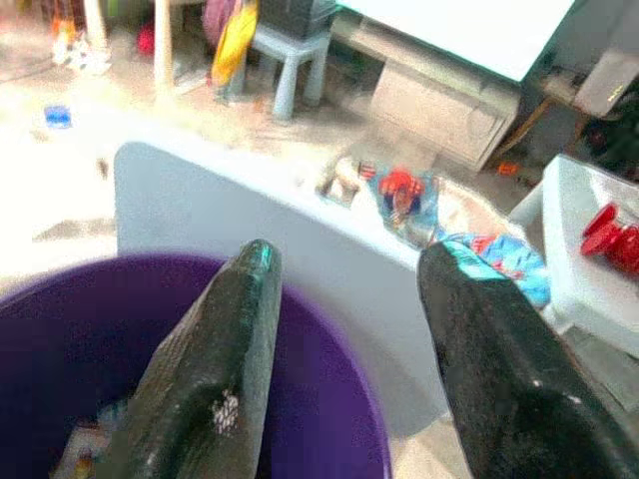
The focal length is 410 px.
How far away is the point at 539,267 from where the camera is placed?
85.5cm

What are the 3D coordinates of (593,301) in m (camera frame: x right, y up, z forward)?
(0.435, -0.108, 0.636)

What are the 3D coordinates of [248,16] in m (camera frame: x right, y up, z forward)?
(-0.264, 0.824, 1.536)

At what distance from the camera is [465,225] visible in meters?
1.117

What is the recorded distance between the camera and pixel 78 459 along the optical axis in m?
0.385

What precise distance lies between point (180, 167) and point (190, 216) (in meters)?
0.045

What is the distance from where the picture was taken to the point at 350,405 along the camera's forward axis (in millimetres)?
291

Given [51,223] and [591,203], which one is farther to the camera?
[51,223]

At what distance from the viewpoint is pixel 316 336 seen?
1.035 ft

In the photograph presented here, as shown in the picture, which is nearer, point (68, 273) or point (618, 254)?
point (68, 273)

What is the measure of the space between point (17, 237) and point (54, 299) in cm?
90.2

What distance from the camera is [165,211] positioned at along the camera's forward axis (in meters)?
0.370

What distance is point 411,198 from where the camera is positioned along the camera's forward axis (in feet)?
4.066

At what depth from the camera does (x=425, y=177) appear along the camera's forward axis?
1.287 metres

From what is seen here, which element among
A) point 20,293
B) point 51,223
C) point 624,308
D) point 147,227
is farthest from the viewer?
point 51,223

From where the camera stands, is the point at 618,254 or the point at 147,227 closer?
the point at 147,227

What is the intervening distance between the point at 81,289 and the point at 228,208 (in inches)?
4.95

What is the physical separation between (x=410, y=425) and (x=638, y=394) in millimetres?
1175

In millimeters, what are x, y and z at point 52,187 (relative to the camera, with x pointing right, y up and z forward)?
(-747, 131, 1141)

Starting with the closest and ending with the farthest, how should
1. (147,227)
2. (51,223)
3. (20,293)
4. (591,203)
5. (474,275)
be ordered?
(474,275), (20,293), (147,227), (591,203), (51,223)

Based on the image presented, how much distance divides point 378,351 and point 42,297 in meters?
0.264

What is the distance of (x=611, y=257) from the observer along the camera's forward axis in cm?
69.7

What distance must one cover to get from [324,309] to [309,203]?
0.096 meters
